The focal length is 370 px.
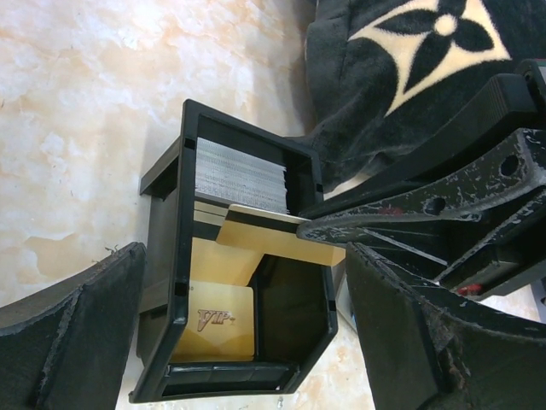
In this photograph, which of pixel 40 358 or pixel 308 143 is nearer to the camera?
pixel 40 358

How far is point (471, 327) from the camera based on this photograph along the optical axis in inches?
2.80

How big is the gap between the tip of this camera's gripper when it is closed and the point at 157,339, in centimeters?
8.1

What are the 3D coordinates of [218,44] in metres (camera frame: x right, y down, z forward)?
(-0.059, -0.173, 0.394)

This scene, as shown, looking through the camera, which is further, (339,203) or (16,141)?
(16,141)

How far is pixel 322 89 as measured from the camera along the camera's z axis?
0.367 m

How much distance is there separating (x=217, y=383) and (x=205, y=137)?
0.532ft

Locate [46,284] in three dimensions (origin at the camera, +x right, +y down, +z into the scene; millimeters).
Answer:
(-140, 49, 215)

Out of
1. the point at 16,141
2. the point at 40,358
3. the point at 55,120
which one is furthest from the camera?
the point at 55,120

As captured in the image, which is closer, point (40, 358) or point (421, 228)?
point (40, 358)

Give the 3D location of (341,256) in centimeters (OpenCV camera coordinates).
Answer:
(4.3, 3.3, 23.8)

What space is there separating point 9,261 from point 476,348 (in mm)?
238

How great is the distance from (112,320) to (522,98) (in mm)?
163

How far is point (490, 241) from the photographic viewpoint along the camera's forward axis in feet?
0.527

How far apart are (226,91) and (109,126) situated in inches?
5.40

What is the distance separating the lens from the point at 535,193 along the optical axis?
5.23 inches

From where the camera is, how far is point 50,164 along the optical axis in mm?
240

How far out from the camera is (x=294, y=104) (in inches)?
17.41

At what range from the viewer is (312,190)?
0.940ft

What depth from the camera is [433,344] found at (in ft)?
0.272

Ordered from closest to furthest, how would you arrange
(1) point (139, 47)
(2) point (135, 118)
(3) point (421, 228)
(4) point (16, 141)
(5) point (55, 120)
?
(3) point (421, 228) < (4) point (16, 141) < (5) point (55, 120) < (2) point (135, 118) < (1) point (139, 47)

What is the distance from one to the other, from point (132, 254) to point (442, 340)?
0.325 ft

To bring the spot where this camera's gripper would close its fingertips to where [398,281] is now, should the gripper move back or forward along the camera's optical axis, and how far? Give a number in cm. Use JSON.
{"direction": "back", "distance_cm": 4.4}

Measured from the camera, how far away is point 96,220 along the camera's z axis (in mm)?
248

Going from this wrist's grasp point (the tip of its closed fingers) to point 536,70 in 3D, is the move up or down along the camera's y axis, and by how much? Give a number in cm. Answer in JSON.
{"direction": "up", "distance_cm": 7.1}

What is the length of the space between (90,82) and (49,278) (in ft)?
0.514

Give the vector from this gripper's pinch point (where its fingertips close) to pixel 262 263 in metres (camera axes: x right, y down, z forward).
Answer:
(0.002, 0.029, 0.156)
